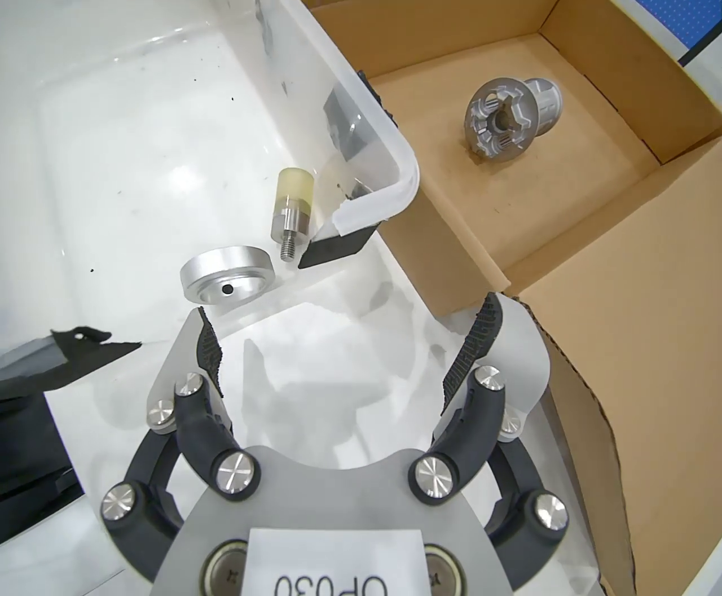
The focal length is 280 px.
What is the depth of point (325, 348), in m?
0.18
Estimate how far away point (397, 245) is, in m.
0.18
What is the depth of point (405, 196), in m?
0.10
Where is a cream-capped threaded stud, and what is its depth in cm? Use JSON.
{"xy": [291, 204], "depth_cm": 17.4}
